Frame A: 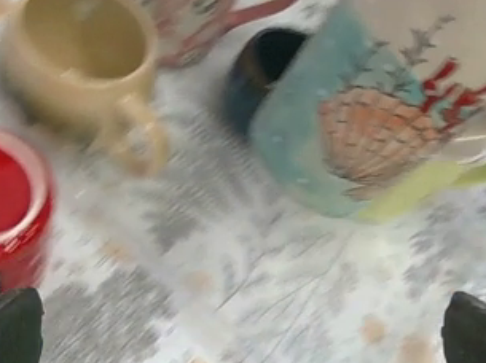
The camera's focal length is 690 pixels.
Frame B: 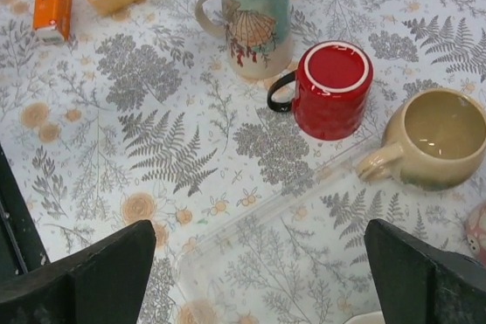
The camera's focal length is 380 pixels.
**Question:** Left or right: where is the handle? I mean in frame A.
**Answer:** Left.

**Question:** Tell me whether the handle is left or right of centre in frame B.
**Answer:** Right.

